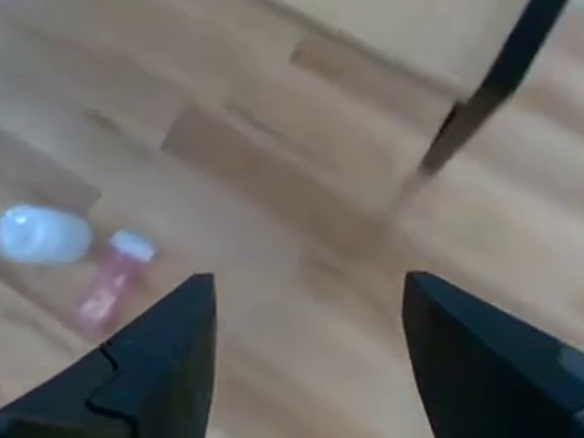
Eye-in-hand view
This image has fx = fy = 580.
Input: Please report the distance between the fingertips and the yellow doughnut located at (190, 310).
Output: I can't spot any yellow doughnut.
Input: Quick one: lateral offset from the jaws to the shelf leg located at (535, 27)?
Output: Should be 7.6 centimetres to the right.
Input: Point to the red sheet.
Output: There isn't a red sheet in this view.
